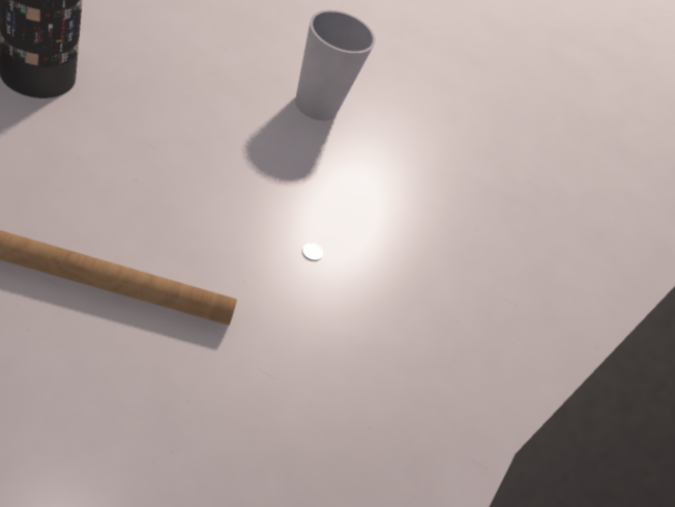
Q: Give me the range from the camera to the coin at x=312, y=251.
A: roughly 84.2 cm
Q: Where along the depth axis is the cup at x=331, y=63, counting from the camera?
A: roughly 91.3 cm
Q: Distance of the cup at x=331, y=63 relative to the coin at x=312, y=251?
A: roughly 21.4 cm
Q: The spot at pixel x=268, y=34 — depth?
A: roughly 106.1 cm
